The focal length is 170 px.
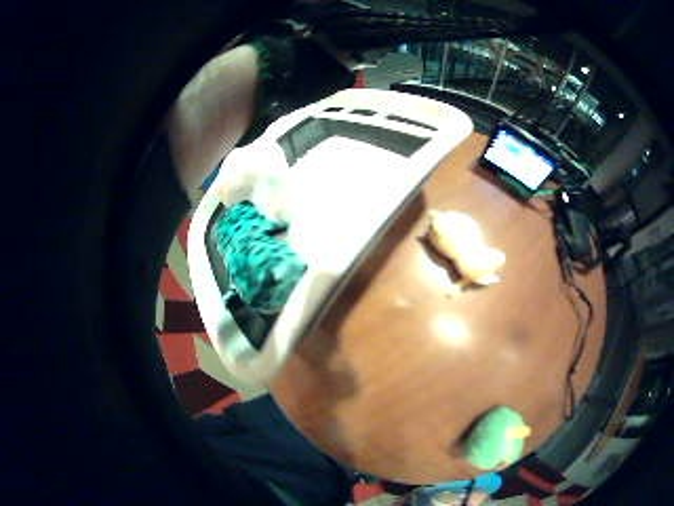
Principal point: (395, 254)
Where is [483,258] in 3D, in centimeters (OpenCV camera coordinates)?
(10.2, 0.3, 18.4)

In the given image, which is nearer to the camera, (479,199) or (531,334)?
(531,334)

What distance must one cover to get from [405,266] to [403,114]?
0.207 m

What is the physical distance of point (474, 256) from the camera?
18.6cm

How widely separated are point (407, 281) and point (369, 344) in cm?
9.8

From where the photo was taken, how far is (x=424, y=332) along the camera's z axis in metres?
0.203

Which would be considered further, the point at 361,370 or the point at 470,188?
the point at 470,188

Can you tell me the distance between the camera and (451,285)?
219 millimetres

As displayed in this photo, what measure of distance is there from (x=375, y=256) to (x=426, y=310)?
102 mm

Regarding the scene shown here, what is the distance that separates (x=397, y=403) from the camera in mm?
169

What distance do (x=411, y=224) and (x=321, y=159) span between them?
16.1 centimetres

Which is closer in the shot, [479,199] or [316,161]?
[316,161]

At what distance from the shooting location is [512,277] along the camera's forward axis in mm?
214

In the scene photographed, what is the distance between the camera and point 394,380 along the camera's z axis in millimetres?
182

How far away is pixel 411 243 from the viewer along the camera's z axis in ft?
0.806

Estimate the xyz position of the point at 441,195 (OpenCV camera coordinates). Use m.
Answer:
(0.076, -0.100, 0.270)

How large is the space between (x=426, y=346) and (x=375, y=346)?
6.4cm

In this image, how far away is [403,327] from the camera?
20.7 centimetres

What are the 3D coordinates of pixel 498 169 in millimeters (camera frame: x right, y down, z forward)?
(190, -158, 256)

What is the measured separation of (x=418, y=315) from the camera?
0.211 m

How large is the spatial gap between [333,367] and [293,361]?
0.226 ft
